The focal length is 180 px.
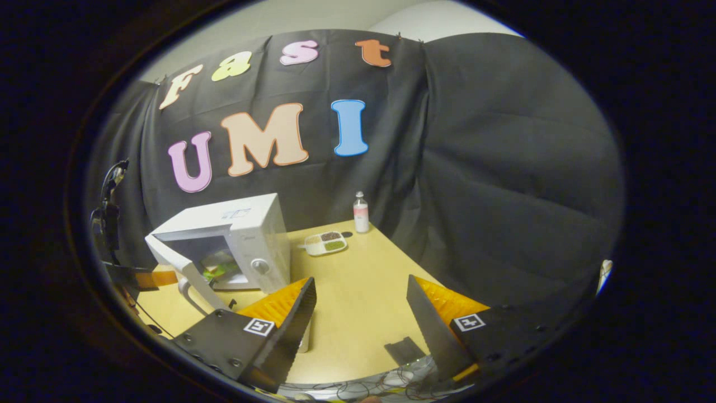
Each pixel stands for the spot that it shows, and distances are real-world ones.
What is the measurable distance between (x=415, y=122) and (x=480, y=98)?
0.389 m

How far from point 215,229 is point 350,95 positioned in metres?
0.793

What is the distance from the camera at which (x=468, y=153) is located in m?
0.640

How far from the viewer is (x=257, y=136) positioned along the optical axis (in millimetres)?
617

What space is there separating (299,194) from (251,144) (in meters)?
0.339

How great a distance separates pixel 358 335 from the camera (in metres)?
0.288

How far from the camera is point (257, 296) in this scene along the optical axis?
15.76 inches

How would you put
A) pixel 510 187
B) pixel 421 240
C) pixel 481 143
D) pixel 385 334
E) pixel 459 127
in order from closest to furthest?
1. pixel 385 334
2. pixel 510 187
3. pixel 481 143
4. pixel 459 127
5. pixel 421 240

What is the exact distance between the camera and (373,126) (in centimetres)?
77.0

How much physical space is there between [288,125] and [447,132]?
72.5 cm

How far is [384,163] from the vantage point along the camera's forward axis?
2.754 ft

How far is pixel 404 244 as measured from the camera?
3.359 feet

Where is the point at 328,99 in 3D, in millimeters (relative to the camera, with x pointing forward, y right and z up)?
(658, -131, 536)

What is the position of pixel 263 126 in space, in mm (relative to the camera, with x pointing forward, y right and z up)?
(613, -395, 378)

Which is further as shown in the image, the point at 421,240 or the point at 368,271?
the point at 421,240

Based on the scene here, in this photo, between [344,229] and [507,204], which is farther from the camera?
[344,229]

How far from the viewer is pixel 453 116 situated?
65.6 cm

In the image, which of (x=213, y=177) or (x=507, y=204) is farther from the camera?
(x=213, y=177)

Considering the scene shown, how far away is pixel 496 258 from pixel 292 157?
1.019m

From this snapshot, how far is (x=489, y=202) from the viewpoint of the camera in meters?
0.592

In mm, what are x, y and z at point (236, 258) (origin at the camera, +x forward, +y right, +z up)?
(342, -289, -143)

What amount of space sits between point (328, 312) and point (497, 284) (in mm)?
743

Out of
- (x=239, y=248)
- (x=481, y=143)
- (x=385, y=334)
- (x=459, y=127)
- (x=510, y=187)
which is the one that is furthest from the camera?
(x=459, y=127)
